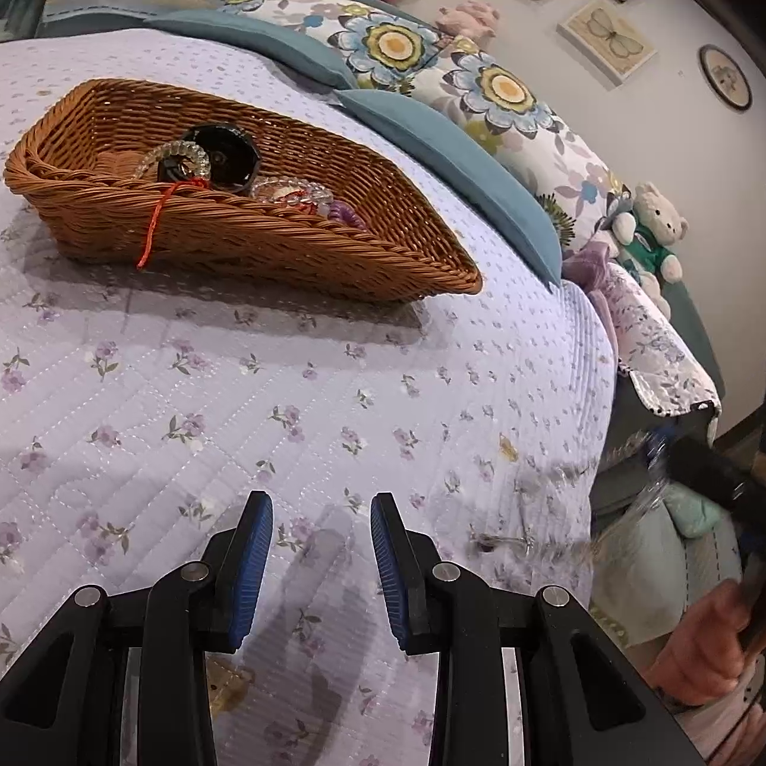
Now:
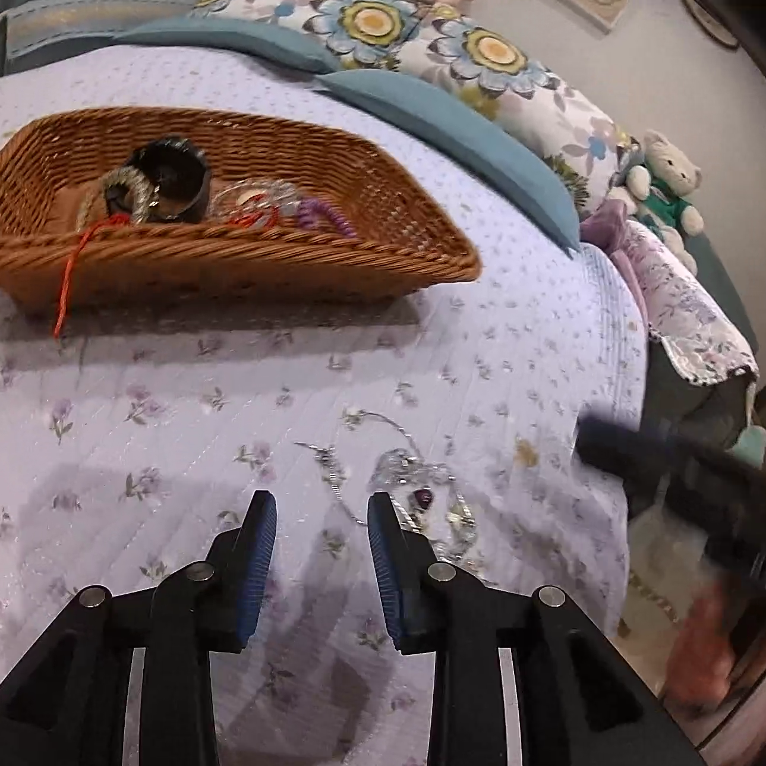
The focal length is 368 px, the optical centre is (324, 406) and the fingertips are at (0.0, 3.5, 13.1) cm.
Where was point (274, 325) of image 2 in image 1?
[300, 310]
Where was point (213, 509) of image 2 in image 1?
[251, 458]
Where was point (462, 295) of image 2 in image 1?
[456, 310]
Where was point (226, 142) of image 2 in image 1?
[263, 140]
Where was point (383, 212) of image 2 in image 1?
[396, 226]
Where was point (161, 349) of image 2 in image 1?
[201, 312]
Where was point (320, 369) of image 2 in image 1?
[339, 353]
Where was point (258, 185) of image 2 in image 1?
[294, 183]
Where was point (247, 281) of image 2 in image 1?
[287, 265]
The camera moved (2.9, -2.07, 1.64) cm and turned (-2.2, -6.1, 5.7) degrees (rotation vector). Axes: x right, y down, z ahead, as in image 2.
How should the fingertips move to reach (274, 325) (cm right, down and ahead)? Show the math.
Same point in image 1: (300, 310)
Lens distortion: small
Corrected for the turn = (300, 310) rotated by (2.2, 6.1, -5.7) degrees = (329, 296)
Disparity in x = 329 - 274 = 55 px
Pixels from centre = 329 - 324 = 5 px
Depth = (focal length * move right - pixels from centre * move ahead) / disparity = (368 * 2.9 - 5 * 1.64) / 55 = (1067.2 - 8.2) / 55 = 1059 / 55 = 19.3 cm
Right of the camera = (x - centre x) * depth / focal length = (274 - 324) * 19.3 / 368 = -2.6 cm
Down from the camera = (y - centre y) * depth / focal length = (325 - 406) * 19.3 / 368 = -4.2 cm
Offset = (right, down, depth) - fingertips = (-2.6, -4.2, 19.3) - (0.0, 3.5, 13.1) = (-2.6, -7.7, 6.2) cm
If I closed now, would that point be between the fingertips? no
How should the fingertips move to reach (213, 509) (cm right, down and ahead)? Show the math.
Same point in image 1: (251, 458)
Lens distortion: small
Corrected for the turn = (251, 458) rotated by (2.2, 6.1, -5.7) degrees = (296, 448)
Disparity in x = 296 - 213 = 83 px
Pixels from centre = 296 - 324 = -28 px
Depth = (focal length * move right - pixels from centre * move ahead) / disparity = (368 * 2.9 - (-28) * 1.64) / 83 = (1067.2 - (-45.92)) / 83 = 1113.12 / 83 = 13.4 cm
Right of the camera: about -4.4 cm
Down from the camera: about 4.0 cm
Offset = (right, down, depth) - fingertips = (-4.4, 4.0, 13.4) - (0.0, 3.5, 13.1) = (-4.4, 0.5, 0.3) cm
If I closed now, would that point be between the fingertips? maybe
